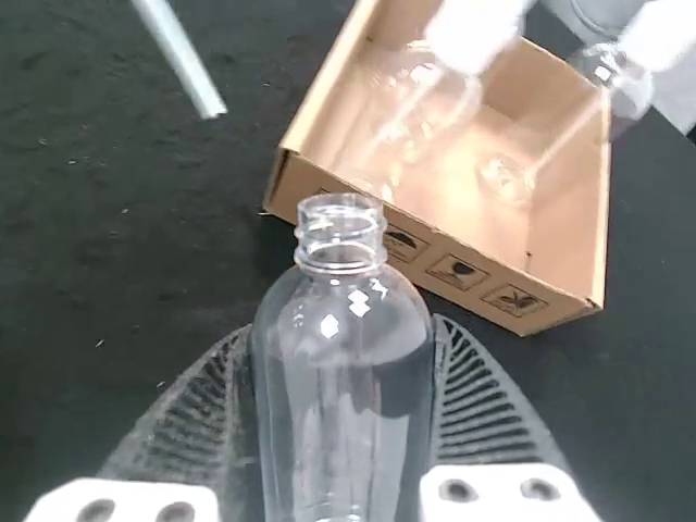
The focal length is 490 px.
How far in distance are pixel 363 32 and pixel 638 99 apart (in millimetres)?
133

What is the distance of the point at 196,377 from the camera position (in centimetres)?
10.3

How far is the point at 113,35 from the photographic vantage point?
0.255m

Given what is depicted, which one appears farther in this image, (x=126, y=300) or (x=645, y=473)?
(x=645, y=473)

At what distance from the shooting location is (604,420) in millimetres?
259

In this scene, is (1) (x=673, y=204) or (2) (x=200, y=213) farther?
(1) (x=673, y=204)

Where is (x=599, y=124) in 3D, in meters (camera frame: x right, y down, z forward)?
(0.135, -0.068, 0.259)

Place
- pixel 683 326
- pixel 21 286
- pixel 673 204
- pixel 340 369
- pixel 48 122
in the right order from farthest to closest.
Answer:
pixel 673 204, pixel 683 326, pixel 48 122, pixel 21 286, pixel 340 369

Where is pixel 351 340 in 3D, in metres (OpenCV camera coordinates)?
(0.002, 0.018, 0.103)

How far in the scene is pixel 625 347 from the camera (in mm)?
283

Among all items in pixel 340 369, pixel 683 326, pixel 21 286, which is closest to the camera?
pixel 340 369

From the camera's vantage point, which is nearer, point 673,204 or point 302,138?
point 302,138

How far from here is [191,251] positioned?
223 mm

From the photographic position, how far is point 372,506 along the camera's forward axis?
0.108m

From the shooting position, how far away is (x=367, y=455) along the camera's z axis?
106mm

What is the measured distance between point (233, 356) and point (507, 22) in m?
0.134

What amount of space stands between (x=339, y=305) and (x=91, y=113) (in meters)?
0.190

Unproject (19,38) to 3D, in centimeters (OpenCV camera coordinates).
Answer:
(-15.4, -10.4, 23.6)

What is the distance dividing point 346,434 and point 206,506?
3.7 cm

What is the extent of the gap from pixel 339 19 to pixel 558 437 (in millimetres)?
274

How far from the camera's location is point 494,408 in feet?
0.304

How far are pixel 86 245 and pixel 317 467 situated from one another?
0.500 ft

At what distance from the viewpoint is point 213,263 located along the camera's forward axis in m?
0.224
